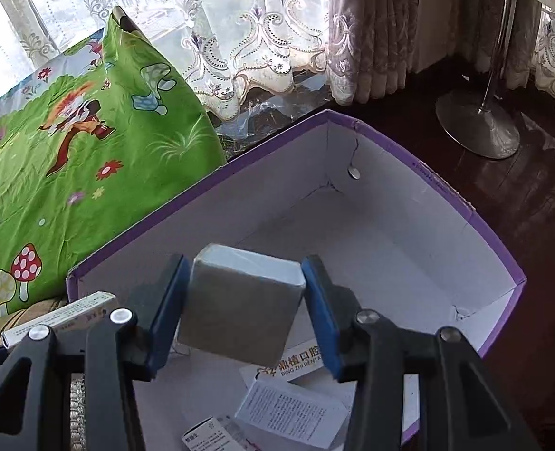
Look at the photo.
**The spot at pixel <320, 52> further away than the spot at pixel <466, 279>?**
Yes.

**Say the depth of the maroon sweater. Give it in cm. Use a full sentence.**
I can't tell, because I don't see any maroon sweater.

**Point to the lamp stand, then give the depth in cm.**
<479, 126>, 97.2cm

